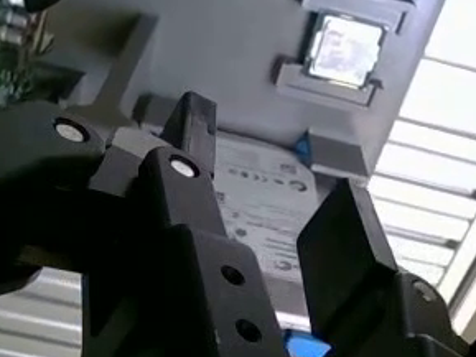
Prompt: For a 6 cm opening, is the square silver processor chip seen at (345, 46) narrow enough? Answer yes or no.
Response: yes

